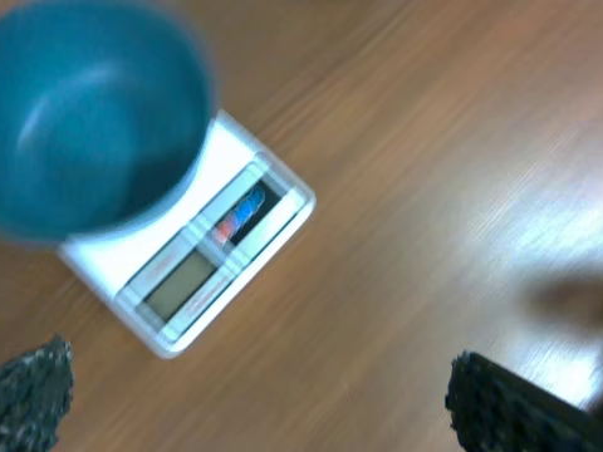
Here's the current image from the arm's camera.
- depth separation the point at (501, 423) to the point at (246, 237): 22.3 cm
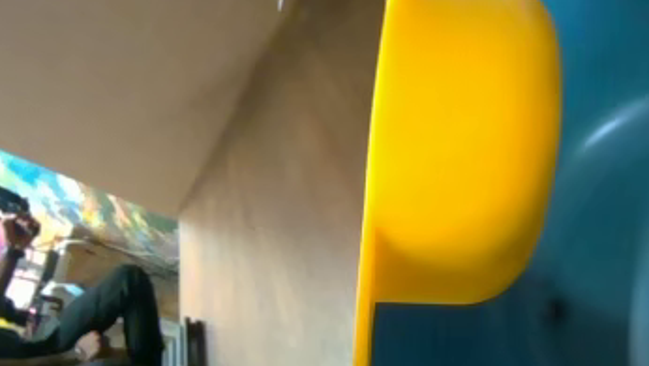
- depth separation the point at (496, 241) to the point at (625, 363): 9.3 cm
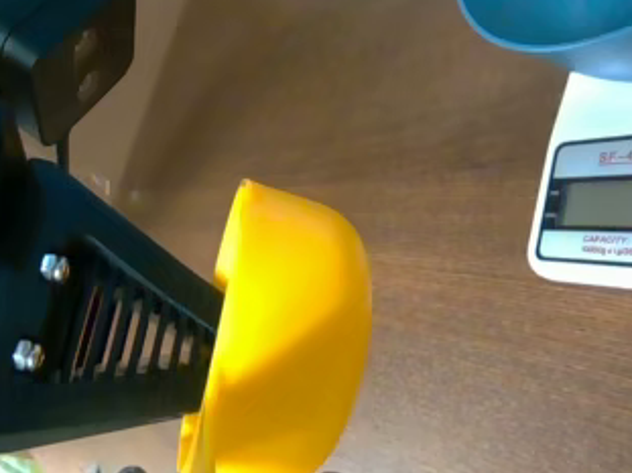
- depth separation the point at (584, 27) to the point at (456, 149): 10.2 cm
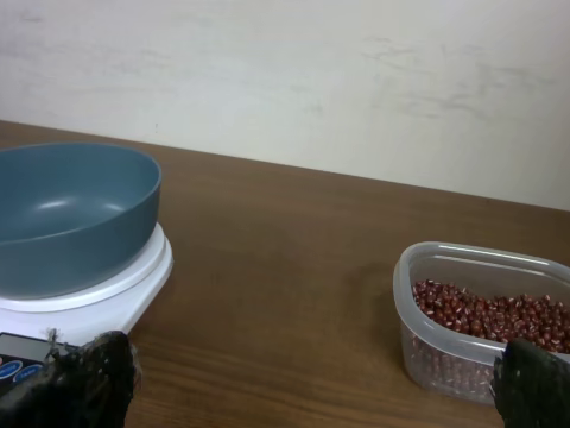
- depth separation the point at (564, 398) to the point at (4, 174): 28.8 cm
